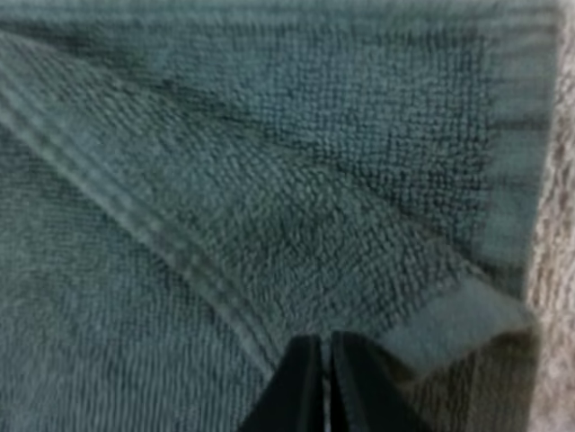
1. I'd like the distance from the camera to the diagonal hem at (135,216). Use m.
0.132 metres
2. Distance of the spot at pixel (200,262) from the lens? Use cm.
13.2 centimetres
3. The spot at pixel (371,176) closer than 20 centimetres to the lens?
yep
